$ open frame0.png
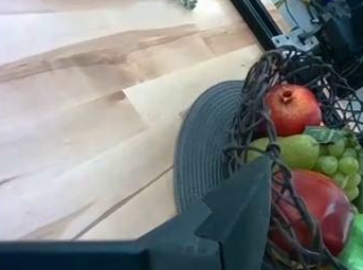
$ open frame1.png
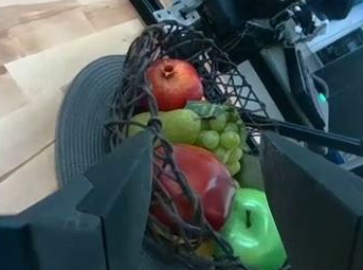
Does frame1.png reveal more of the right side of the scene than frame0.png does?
yes
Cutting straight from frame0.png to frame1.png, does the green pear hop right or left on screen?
left
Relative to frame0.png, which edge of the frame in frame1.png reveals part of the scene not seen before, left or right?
right
